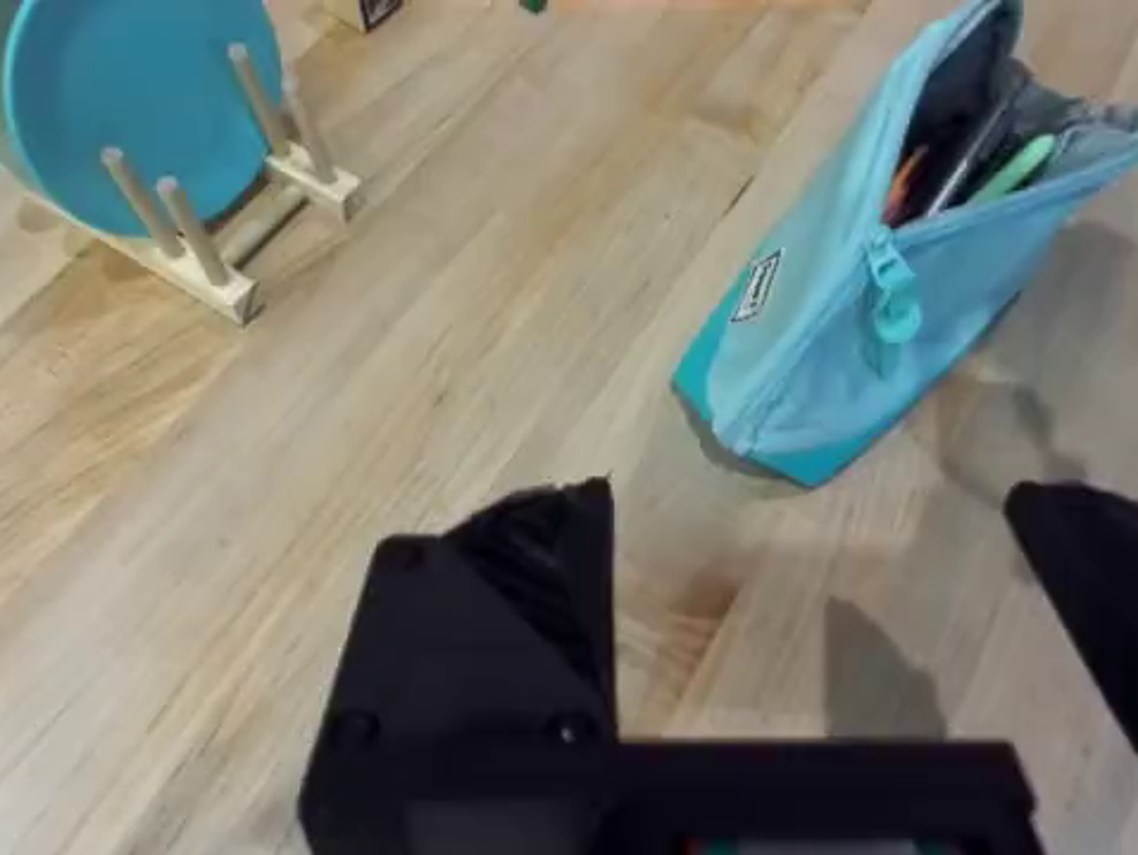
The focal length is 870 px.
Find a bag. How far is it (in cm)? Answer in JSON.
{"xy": [858, 306], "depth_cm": 29.6}
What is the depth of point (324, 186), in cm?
38.5
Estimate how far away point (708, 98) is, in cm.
44.6
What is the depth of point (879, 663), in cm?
32.8
